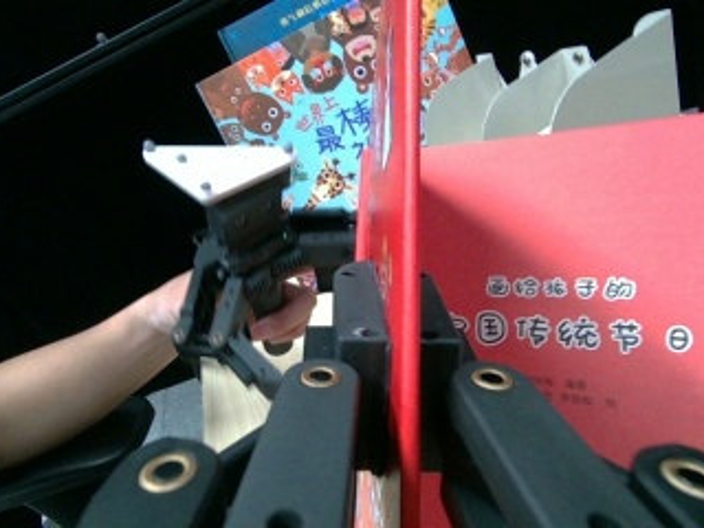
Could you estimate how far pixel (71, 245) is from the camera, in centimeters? 110.4 centimeters
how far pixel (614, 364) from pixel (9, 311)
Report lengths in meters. 1.308 meters
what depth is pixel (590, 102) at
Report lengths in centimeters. 29.1 centimeters
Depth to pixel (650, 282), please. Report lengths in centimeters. 19.3 centimeters
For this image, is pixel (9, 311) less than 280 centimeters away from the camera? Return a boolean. true
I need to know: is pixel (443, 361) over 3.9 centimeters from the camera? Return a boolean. true
